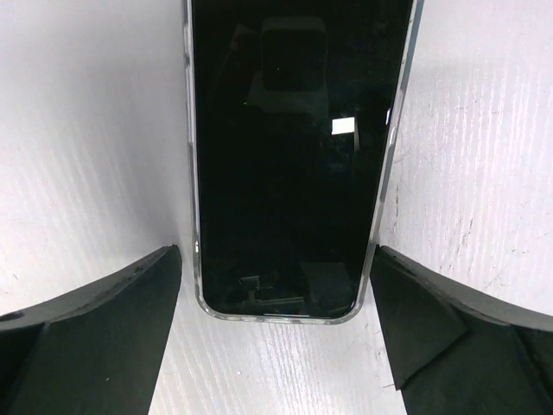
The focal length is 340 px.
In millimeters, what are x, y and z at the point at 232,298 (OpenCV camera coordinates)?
(-20, 39, 149)

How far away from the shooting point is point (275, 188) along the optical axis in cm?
12.8

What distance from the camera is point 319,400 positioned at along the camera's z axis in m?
0.189

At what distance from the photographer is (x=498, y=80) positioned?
123mm

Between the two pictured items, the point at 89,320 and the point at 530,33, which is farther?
the point at 530,33

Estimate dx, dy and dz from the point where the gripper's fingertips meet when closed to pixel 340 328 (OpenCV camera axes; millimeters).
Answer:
(33, 42, 19)

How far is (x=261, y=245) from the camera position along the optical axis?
0.138 metres

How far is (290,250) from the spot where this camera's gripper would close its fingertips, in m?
0.013

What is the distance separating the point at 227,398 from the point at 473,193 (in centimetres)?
16.5

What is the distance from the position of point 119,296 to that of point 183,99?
0.073 meters

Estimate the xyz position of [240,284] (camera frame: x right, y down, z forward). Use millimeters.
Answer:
(-16, 32, 146)

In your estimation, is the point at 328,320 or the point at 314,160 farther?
the point at 328,320

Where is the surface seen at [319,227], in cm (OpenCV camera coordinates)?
(1.7, 0.7, 13.5)

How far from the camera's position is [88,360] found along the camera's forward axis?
7.5 cm

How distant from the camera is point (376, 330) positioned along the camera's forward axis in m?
0.169

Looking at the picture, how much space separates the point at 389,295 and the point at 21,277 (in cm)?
16.4

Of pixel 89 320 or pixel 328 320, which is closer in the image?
pixel 89 320

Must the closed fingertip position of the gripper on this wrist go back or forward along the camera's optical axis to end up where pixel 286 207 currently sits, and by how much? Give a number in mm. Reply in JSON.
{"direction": "back", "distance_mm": 18}

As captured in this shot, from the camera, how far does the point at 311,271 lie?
0.470 ft

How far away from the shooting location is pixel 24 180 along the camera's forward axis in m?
0.137

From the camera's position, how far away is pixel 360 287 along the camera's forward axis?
0.483 feet

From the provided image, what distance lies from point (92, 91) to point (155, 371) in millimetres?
104

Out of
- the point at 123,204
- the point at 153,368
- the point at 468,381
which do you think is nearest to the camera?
the point at 468,381

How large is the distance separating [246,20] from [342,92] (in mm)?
38

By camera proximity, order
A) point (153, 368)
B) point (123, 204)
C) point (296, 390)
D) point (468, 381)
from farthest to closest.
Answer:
point (296, 390), point (123, 204), point (153, 368), point (468, 381)

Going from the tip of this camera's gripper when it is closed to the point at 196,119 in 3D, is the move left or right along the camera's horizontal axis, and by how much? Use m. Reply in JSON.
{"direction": "left", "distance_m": 0.027}

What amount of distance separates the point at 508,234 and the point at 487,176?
3.1 cm
